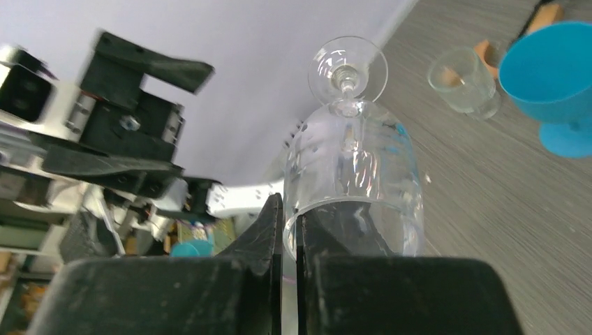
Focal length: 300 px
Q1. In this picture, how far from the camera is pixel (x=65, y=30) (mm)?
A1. 528 millimetres.

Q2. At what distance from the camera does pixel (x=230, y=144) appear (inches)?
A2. 31.4 inches.

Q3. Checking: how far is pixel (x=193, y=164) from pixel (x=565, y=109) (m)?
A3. 0.733 metres.

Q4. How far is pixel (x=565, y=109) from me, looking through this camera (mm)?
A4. 284 millimetres.

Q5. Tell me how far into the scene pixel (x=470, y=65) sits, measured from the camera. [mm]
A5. 427 millimetres.

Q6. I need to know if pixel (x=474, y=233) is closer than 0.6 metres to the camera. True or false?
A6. True.

